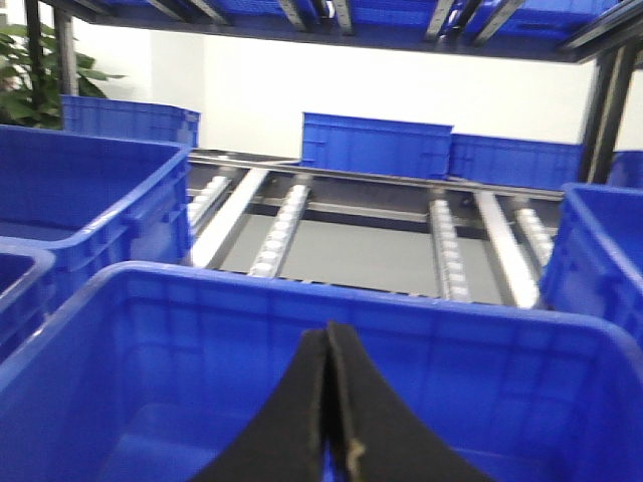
Between the surface at <390, 161> and the surface at <584, 322>, the greater distance from the camera belongs to the surface at <390, 161>.
The surface at <466, 382> is at a depth of 43.2 cm.
In this image, the depth of the surface at <95, 314> is roughly 39.8 cm.
The actual distance between the surface at <584, 322> and the surface at <605, 84> is close to 162.3 cm.
The estimated depth of the surface at <119, 172> from the camera is 75.5 cm.
The distance separating the surface at <466, 382> and the surface at <232, 242> is roughly 51.9 cm.
